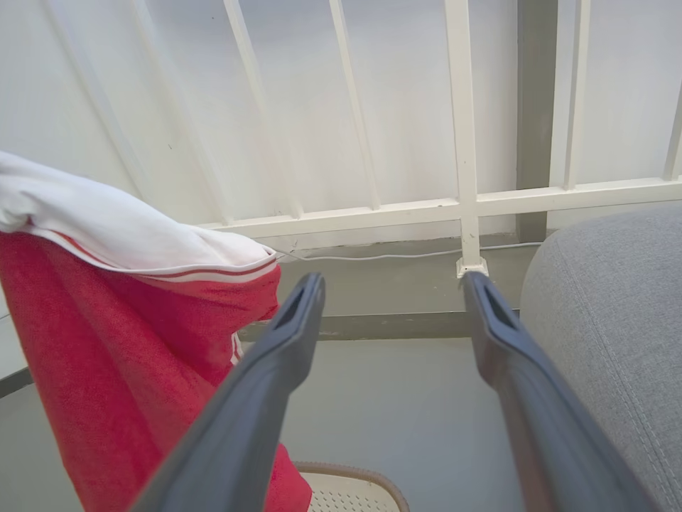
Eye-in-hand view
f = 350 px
Estimate the real-world distance between point column 410, row 348 and point column 381, row 432. Tell me briefly.
Close to 19.3 centimeters.
What depth does the camera see point column 381, row 432 at? Answer in a sentence.
The depth is 59.2 centimeters.
What's the distance to point column 35, row 257 from the camera position? Tell me briefly.
18.8 centimeters or so.
